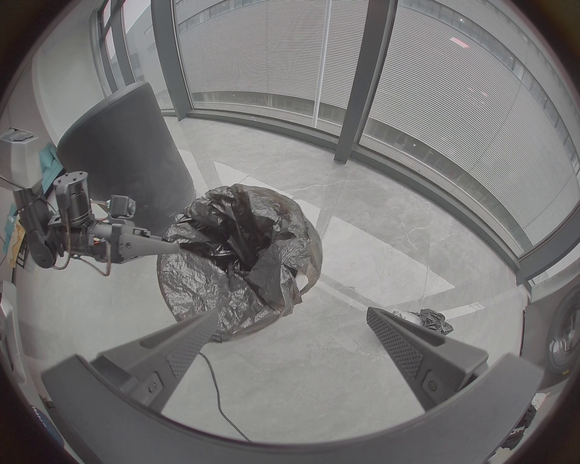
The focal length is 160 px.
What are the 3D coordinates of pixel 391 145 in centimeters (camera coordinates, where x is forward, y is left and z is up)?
(59.8, -48.2, 41.3)

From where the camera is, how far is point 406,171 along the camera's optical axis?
0.612 m

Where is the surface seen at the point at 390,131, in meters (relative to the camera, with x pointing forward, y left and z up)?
(0.553, -0.456, 0.459)

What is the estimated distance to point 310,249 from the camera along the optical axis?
188 mm

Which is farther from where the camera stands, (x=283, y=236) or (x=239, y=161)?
(x=239, y=161)

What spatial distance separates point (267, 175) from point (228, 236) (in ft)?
1.366

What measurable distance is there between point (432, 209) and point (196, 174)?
1121mm

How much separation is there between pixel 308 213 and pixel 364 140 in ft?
1.686

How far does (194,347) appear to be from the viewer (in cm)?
5.9

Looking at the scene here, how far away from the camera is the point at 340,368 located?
30.4cm

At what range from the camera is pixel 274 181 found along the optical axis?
613mm

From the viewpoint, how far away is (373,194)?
1.934 ft

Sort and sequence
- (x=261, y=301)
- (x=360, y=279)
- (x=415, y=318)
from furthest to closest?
1. (x=360, y=279)
2. (x=415, y=318)
3. (x=261, y=301)

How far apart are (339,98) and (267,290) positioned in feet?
2.797

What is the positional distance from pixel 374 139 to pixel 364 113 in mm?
150

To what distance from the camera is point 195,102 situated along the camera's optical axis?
39.07 inches

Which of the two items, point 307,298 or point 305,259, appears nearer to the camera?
point 305,259

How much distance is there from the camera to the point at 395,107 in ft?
1.512

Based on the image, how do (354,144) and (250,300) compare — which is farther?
(354,144)

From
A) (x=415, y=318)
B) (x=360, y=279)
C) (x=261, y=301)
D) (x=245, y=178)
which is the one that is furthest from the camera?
(x=245, y=178)

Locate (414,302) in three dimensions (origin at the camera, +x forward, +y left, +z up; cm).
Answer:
(38.3, -39.2, -21.8)

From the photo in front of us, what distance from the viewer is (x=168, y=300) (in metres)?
0.165

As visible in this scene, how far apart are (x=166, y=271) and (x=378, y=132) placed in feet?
2.907
